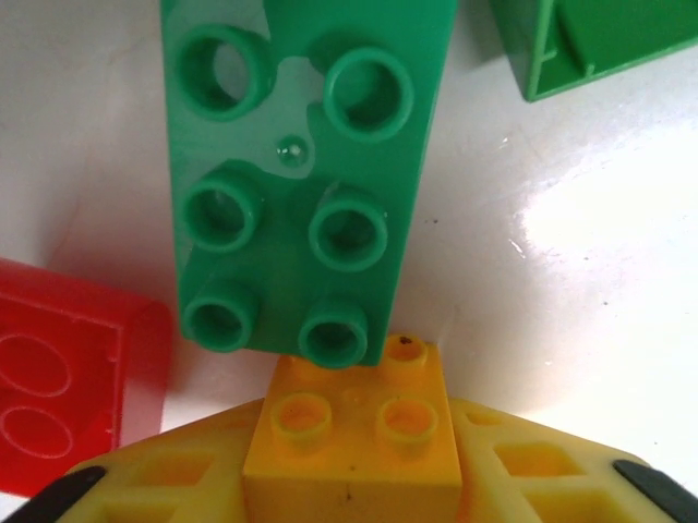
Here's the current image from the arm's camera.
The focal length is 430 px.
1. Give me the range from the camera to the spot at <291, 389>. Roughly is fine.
7cm
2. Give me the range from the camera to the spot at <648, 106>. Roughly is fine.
6cm
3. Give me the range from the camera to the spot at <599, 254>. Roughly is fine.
8cm
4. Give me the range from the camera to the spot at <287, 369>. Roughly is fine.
7cm
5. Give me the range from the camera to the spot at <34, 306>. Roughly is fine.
6cm
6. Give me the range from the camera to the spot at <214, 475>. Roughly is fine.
6cm
